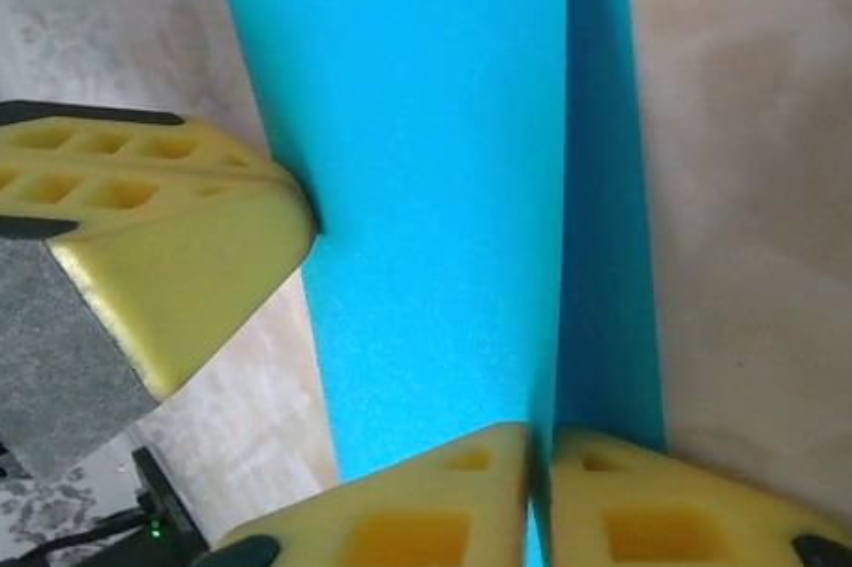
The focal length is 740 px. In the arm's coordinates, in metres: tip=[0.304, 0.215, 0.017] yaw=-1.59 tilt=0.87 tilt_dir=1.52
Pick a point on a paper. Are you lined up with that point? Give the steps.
Paper: pixel (424, 62)
Spot straight below the gripper: (575, 436)
Offset right in the picture ≈ -0.029 m
Offset up in the picture ≈ 0.044 m
Picture right, in the arm's axes = (cos(yaw), sin(yaw)) = (cos(-1.59), sin(-1.59)) = (-0.019, -1.000)
Picture up, in the arm's axes = (-sin(yaw), cos(yaw)) = (1.000, -0.019)
Move = offset right × picture right + offset up × picture up = -0.029 × (-0.019, -1.000) + 0.044 × (1.000, -0.019) = (0.045, 0.028) m
New position = tip + move = (0.304, 0.215) + (0.045, 0.028) = (0.349, 0.243) m
Length of the move = √(0.045² + 0.028²) = 0.053 m
Lined up (within 0.02 m)? 0.053 ≥ 0.02, so no
